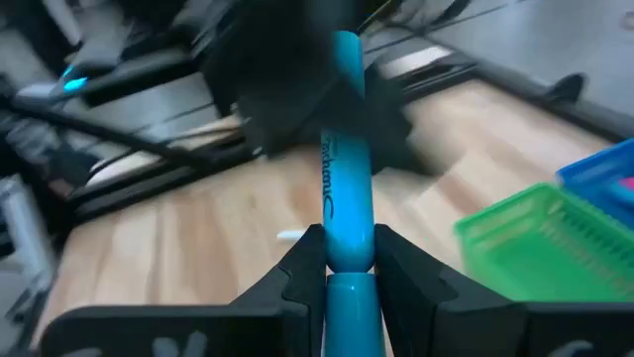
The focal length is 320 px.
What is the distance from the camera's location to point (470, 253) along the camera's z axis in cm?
28.9

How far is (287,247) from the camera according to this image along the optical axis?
38.3 centimetres

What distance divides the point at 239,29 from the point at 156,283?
0.361 meters

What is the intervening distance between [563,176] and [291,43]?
32.0 cm

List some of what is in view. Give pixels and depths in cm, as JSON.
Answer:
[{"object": "teal marker", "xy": [346, 158], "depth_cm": 10.6}]

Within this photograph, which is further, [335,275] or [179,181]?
[179,181]

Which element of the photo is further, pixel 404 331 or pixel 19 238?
pixel 19 238

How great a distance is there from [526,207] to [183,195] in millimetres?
449

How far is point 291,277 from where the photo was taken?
0.227 feet

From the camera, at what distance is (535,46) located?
7.999ft

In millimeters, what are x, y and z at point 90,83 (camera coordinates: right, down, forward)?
(-569, -240, 799)

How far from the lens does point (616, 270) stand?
0.880 ft

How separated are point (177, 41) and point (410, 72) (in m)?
0.652

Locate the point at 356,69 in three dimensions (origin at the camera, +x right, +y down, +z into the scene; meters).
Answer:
(0.013, -0.038, 0.111)

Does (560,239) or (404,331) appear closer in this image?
(404,331)

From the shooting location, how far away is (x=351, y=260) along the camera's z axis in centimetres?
9.3

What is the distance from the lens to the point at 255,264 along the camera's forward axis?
374mm

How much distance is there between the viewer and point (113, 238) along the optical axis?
453mm
